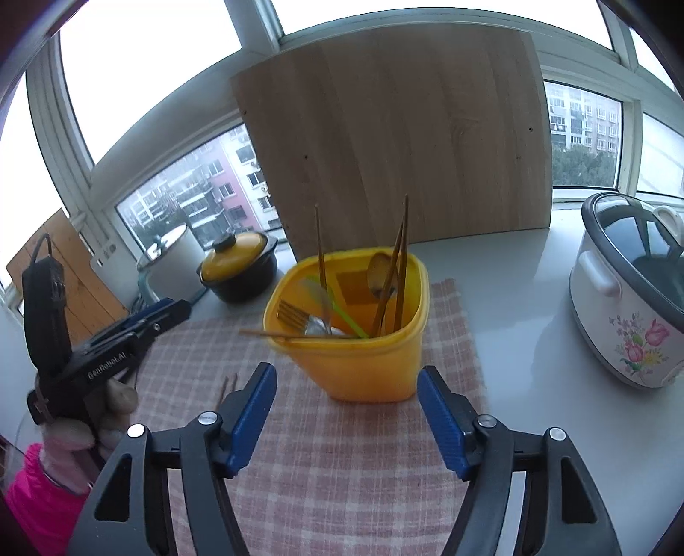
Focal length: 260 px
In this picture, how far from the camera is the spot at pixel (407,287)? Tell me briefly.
The distance from the camera to the spot at pixel (407,287) is 0.250 m.
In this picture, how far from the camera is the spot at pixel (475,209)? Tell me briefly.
The distance from the camera to the spot at pixel (475,209) is 0.425 m.
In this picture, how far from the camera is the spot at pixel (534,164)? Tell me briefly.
The distance from the camera to the spot at pixel (534,164) is 0.344 m.
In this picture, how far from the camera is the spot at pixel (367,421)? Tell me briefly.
The distance from the camera to the spot at pixel (367,421) is 0.276 m.
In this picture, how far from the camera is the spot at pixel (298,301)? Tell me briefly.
The distance from the camera to the spot at pixel (298,301) is 0.278 m.
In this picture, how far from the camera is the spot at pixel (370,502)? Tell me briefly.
The distance from the camera to the spot at pixel (370,502) is 0.207 m.
